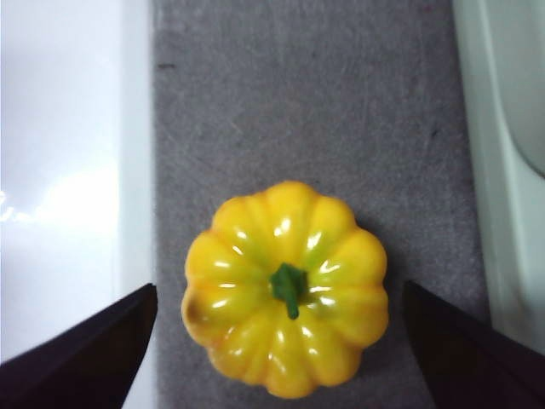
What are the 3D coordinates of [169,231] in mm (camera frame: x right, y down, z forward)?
(-55, 14, 191)

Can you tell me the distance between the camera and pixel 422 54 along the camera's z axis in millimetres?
195

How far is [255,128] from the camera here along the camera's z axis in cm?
19.5

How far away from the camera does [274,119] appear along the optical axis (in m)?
0.20

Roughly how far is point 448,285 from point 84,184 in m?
0.18

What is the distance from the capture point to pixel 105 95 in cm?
20.3

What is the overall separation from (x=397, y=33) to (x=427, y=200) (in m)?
0.09

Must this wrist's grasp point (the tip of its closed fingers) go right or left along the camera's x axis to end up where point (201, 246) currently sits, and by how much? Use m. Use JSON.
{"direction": "left", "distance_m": 0.030}

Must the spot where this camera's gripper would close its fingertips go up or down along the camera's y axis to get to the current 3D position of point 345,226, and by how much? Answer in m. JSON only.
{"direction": "up", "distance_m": 0.021}

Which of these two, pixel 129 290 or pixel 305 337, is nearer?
pixel 305 337

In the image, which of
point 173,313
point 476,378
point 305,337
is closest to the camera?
point 476,378

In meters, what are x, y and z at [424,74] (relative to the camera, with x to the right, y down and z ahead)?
(0.073, -0.065, 0.194)

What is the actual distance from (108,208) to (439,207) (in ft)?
0.54

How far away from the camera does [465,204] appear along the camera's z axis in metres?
0.18

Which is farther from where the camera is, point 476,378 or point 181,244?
point 181,244

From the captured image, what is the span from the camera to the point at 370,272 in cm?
14.0

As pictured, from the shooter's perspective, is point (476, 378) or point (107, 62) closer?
point (476, 378)

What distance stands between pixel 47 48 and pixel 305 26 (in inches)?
5.51

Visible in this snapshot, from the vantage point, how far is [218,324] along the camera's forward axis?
13.5 cm

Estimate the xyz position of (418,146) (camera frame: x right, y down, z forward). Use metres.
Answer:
(0.068, -0.028, 0.189)

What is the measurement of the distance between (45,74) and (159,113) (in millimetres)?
68

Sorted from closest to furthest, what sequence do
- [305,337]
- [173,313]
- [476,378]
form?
1. [476,378]
2. [305,337]
3. [173,313]

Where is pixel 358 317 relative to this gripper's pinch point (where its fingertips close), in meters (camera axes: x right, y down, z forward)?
(0.027, 0.011, 0.013)

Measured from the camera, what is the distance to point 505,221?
13.5 cm

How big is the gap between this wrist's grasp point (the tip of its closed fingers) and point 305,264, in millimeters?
21

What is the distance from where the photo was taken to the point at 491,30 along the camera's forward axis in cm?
13.6

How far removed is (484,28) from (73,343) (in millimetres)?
163
